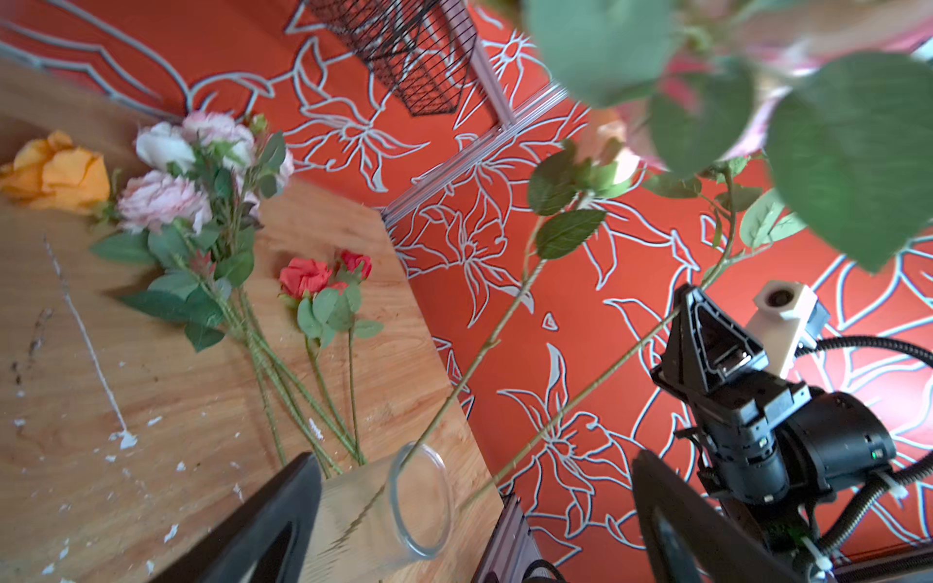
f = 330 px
How far forward, along the gripper's axis, is the pink flower @ x=160, y=199 from the tips of the jaws? Measure in cm.
=> 24.6
pointing at the pink flower @ x=160, y=199: required horizontal and vertical move
Measure in cm. Count right and up as positive.
=> (-28.9, 1.5)
